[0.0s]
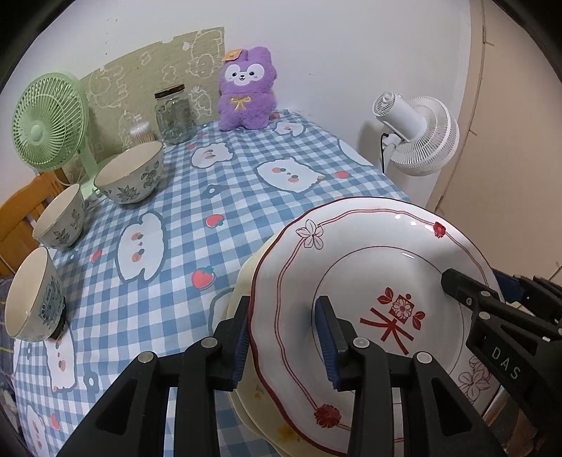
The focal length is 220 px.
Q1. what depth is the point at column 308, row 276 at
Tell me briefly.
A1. Estimated at 0.13 m.

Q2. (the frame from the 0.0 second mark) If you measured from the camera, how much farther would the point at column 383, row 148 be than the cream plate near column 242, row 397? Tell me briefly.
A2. by 0.47 m

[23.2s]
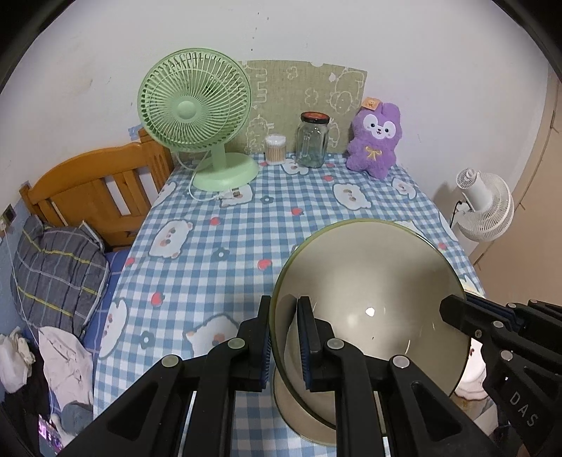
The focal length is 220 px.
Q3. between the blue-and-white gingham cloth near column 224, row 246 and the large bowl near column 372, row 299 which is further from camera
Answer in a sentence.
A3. That's the blue-and-white gingham cloth.

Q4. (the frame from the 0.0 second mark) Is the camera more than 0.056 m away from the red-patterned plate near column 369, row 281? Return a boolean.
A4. True

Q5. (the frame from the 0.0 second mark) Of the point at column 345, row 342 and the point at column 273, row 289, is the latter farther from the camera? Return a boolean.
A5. True

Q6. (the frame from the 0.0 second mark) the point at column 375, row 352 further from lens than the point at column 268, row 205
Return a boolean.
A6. False

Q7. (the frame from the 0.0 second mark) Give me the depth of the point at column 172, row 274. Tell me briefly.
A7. Roughly 0.20 m.

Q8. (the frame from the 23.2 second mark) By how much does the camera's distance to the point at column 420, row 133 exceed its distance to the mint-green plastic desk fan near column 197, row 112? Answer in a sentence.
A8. The point at column 420, row 133 is farther by 0.25 m.

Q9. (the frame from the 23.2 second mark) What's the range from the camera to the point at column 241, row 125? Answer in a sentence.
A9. It's 0.35 m away.

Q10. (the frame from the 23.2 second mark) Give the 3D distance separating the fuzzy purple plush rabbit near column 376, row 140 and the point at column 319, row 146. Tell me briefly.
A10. Looks like 0.15 m.

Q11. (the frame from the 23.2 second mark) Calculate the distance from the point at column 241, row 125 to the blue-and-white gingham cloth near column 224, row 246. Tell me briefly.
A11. 0.23 m

